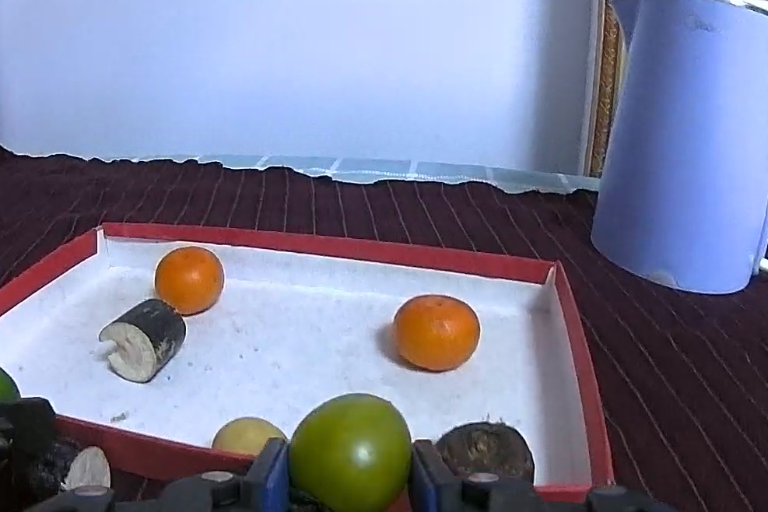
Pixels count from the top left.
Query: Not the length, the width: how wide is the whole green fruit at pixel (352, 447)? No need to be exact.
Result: 3 cm
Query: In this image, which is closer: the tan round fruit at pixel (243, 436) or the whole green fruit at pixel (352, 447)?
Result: The whole green fruit
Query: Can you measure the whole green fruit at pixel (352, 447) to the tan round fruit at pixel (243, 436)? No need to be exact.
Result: 10 cm
